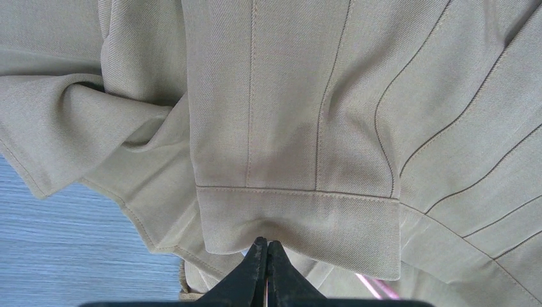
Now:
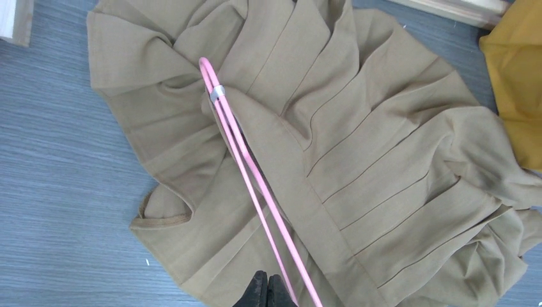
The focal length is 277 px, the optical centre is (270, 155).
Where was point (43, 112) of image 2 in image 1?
out of view
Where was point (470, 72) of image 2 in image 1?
out of view
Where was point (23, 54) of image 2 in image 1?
out of view
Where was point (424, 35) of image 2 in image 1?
out of view
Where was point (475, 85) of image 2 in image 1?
out of view
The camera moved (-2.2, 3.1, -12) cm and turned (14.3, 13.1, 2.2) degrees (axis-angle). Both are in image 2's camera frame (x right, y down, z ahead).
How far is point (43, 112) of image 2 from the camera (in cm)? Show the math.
Same point in image 1: out of view, so can't triangulate
Depth: about 24.9 cm
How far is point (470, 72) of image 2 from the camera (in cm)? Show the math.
Same point in image 1: out of view, so can't triangulate
Depth: about 35.4 cm
